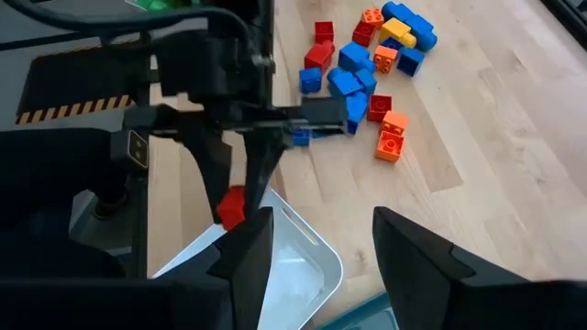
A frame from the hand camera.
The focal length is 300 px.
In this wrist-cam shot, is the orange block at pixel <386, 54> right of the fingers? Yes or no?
Yes
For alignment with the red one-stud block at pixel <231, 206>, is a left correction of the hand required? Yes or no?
Yes
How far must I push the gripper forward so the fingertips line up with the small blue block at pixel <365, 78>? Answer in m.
0.366
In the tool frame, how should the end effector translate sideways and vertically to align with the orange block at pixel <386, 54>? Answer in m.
0.131 right / 0.057 up
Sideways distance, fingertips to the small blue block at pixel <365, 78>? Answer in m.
0.094 right
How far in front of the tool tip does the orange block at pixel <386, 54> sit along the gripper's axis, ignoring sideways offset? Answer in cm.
39.7
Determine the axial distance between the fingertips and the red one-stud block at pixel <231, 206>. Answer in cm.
11.9
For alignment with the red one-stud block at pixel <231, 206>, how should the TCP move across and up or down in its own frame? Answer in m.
0.062 left / 0.060 down
